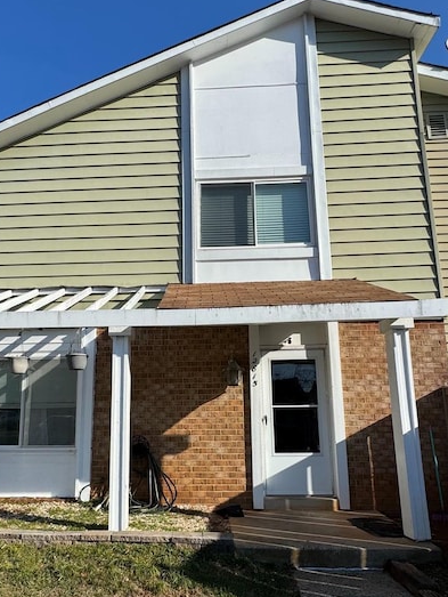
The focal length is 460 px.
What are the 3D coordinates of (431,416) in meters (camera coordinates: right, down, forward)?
(2.89, 1.67, 6.60)

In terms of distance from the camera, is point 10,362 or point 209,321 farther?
point 10,362

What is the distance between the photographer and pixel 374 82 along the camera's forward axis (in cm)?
837

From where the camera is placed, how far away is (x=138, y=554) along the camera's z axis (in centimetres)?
405

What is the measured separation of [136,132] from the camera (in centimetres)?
810

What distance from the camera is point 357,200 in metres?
7.76

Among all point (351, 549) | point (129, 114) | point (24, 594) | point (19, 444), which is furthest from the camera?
point (129, 114)

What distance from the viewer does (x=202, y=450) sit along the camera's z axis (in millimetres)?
6512

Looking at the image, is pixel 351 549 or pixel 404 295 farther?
pixel 404 295

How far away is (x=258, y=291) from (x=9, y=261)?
13.4 ft

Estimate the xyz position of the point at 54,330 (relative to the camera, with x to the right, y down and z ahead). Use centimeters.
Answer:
(-266, 51, 703)

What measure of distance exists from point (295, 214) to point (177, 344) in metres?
2.81

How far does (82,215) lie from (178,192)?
5.25ft

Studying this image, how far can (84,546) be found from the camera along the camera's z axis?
4247mm

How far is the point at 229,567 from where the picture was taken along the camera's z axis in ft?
13.0

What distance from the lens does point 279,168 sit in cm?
787

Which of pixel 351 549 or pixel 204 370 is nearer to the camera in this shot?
pixel 351 549

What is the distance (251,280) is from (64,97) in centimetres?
421

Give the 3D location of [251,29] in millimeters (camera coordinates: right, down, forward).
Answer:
(395, -4307, 8352)

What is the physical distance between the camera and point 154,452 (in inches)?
255

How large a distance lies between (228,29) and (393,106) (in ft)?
9.62

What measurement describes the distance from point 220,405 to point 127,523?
7.90 feet

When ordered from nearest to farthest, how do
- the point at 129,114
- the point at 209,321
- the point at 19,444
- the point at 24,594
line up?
the point at 24,594 < the point at 209,321 < the point at 19,444 < the point at 129,114
